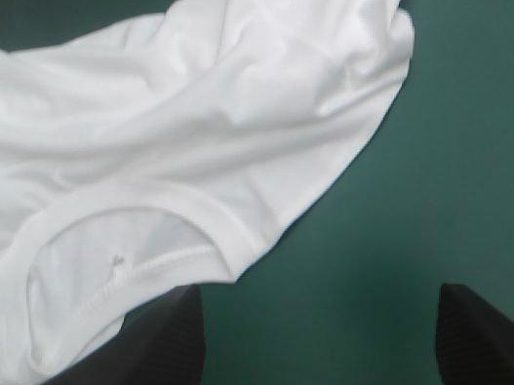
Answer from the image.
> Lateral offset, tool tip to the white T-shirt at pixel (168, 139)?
Left 10.4 cm
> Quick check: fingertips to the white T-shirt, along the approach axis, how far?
About 23.2 cm
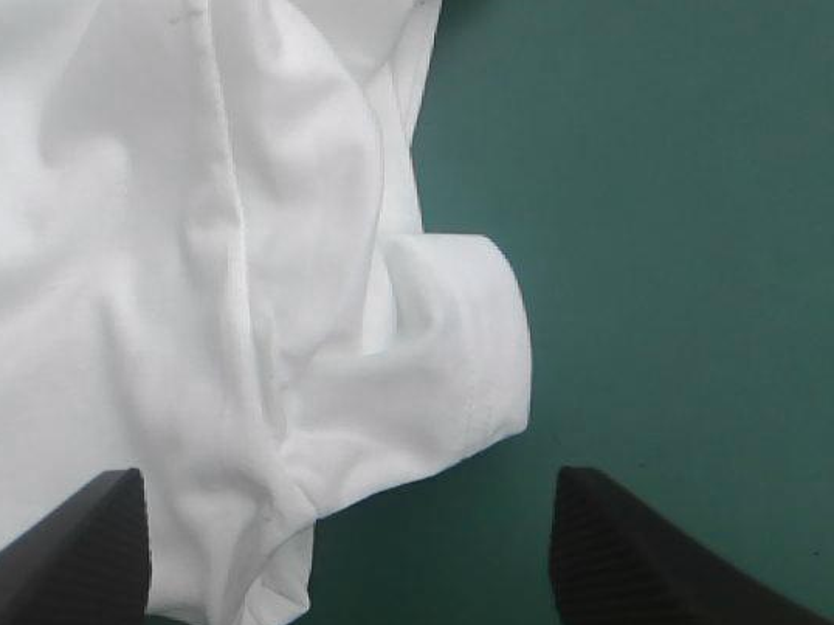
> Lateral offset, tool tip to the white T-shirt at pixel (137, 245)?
Left 5.6 cm
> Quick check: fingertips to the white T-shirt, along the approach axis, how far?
About 9.9 cm
